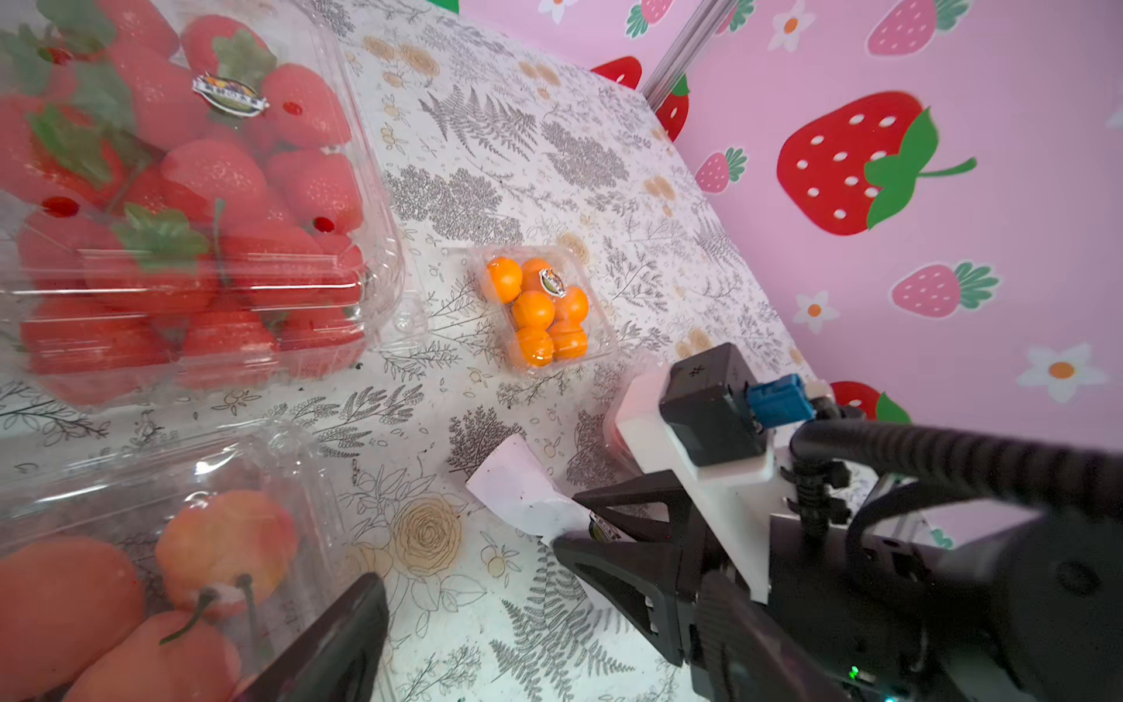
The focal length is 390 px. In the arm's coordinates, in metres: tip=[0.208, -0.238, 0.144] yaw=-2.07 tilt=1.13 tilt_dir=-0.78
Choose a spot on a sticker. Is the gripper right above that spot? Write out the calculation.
Sticker: at (231, 96)
Going straight down, the gripper lands at: (410, 613)
Error right in the picture ~ -0.137 m
Error up in the picture ~ 0.192 m
Picture right, in the arm's axes = (cos(yaw), sin(yaw)) = (cos(-2.07), sin(-2.07)) = (-0.479, -0.878)
Picture up, in the arm's axes = (-sin(yaw), cos(yaw)) = (0.878, -0.479)
Move = error right * picture right + error up * picture up = -0.137 * (-0.479, -0.878) + 0.192 * (0.878, -0.479) = (0.234, 0.028) m
New position = tip + move = (0.208, -0.238) + (0.234, 0.028) = (0.442, -0.210) m
Length of the move = sqrt(0.234**2 + 0.028**2) = 0.236 m
Lined up (within 0.02 m)? 0.236 >= 0.02, so no
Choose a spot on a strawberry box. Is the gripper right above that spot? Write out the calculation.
Strawberry box: at (205, 264)
Going straight down, the gripper lands at: (410, 613)
Error right in the picture ~ -0.116 m
Error up in the picture ~ 0.106 m
Picture right, in the arm's axes = (cos(yaw), sin(yaw)) = (cos(-2.07), sin(-2.07)) = (-0.479, -0.878)
Picture up, in the arm's axes = (-sin(yaw), cos(yaw)) = (0.878, -0.479)
Move = error right * picture right + error up * picture up = -0.116 * (-0.479, -0.878) + 0.106 * (0.878, -0.479) = (0.149, 0.051) m
New position = tip + move = (0.208, -0.238) + (0.149, 0.051) = (0.357, -0.187) m
Length of the move = sqrt(0.149**2 + 0.051**2) = 0.157 m
Lined up (within 0.02 m)? 0.157 >= 0.02, so no
